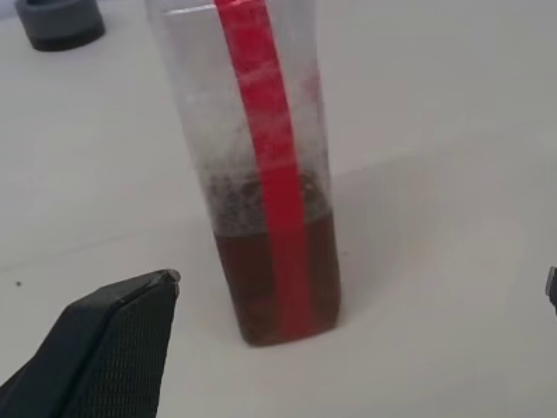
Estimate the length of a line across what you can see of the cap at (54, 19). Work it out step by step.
True size ≈ 6.2 cm
Edge pixels: (25, 29), (97, 5)
Size in pixels = √((97 - 25)² + (29 - 5)²) = 76 px
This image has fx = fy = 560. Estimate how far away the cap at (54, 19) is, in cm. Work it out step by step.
Depth = focal length · true size / size in pixels = 560 · 6.2 / 76 = 45.7 cm
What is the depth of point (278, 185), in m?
0.179
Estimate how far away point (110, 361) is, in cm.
7.2
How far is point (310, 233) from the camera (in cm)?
19.4
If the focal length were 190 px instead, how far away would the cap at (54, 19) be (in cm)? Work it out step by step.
Depth = focal length · true size / size in pixels = 190 · 6.2 / 76 = 15.5 cm
